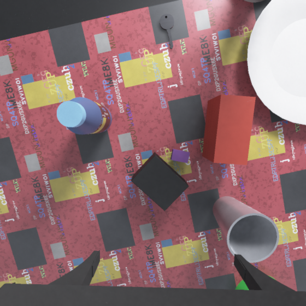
Would the gripper still be short of the block @ 179,155 after advancing 14 cm in the direction it points? (Y/N)
Answer: Y
Would the gripper still be short of the key after advancing 12 cm in the direction it points? (Y/N)
Answer: Y
Would the gripper still be short of the box @ 159,181 after advancing 9.4 cm in the direction it points? (Y/N)
Answer: Y
